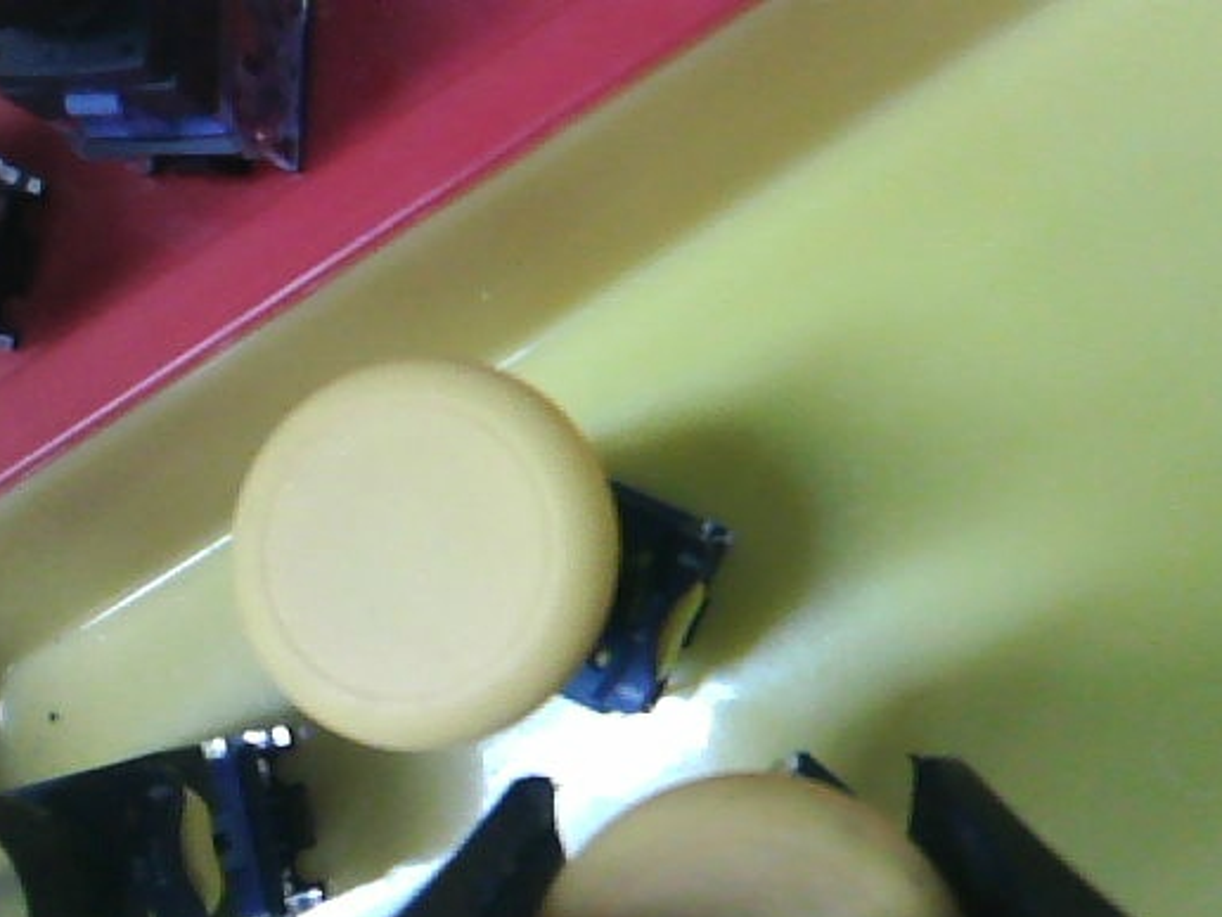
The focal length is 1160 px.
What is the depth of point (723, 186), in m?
0.18
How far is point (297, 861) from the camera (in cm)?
18.9
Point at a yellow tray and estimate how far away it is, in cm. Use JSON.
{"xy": [1057, 330], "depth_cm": 17.9}
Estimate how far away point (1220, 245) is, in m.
0.18
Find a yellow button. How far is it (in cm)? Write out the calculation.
Pixel: (427, 522)
Edges: (426, 361), (426, 747)
Size in the image = 747 - 361 = 386 px
Actual size ~ 3.7 cm
Depth = focal length * actual size / size in the image = 1160 * 3.7 / 386 = 11.1 cm
